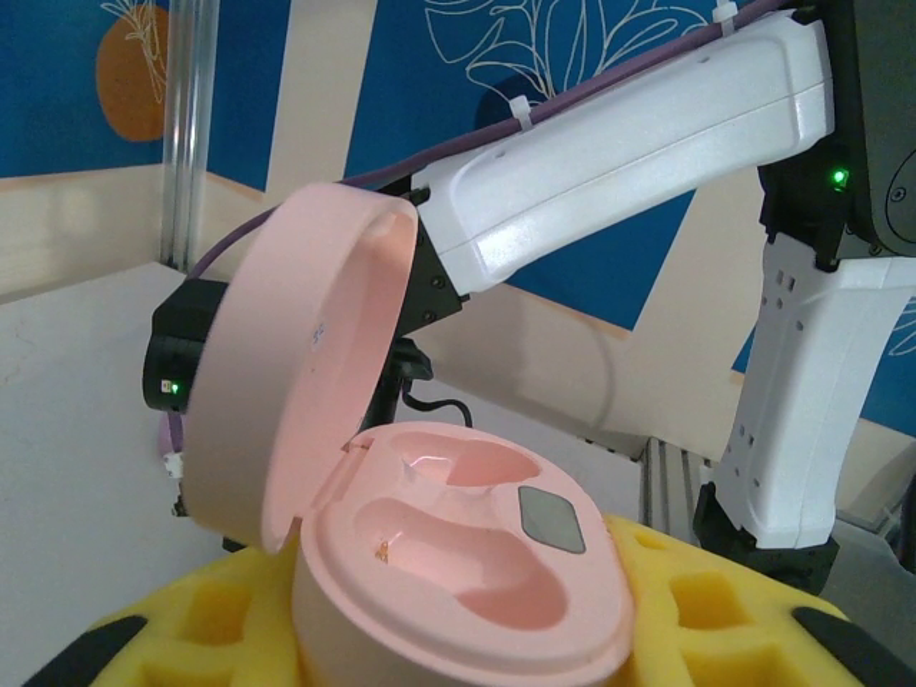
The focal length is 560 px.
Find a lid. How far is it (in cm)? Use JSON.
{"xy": [301, 337], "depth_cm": 5.4}
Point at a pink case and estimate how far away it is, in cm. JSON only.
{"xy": [424, 586], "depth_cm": 6.0}
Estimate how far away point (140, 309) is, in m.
0.67
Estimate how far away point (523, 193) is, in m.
0.24
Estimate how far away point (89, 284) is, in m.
0.69
